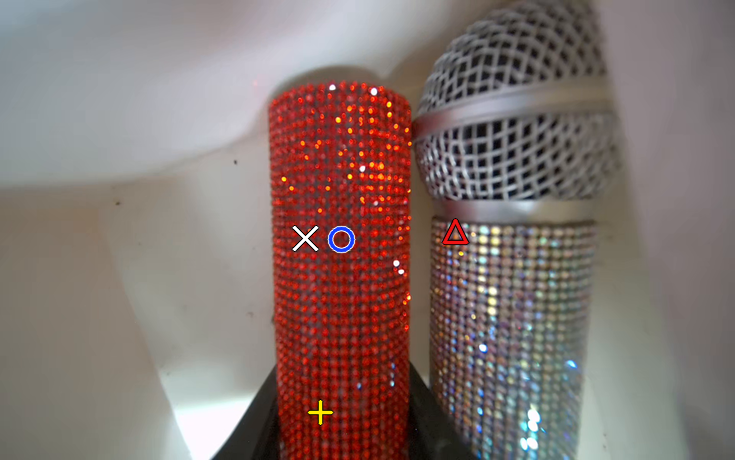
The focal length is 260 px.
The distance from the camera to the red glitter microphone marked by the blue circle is 6 centimeters.
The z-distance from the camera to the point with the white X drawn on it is 6 centimeters.
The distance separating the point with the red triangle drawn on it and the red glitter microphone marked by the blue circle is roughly 3 centimeters.
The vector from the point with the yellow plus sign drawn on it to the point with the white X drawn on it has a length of 4 centimeters.
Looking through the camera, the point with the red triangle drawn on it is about 7 centimeters away.
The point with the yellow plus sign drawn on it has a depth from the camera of 6 centimeters.
